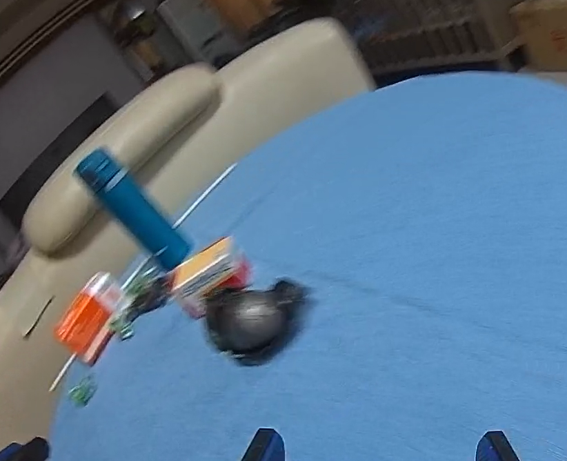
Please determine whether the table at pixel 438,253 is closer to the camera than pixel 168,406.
yes

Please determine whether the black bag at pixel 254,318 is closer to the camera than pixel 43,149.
yes

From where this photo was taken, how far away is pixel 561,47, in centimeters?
161.3 cm

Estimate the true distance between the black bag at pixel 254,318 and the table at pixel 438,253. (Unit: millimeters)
159 mm

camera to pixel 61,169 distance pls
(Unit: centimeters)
81.9 cm

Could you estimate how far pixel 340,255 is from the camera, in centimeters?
40.6 cm

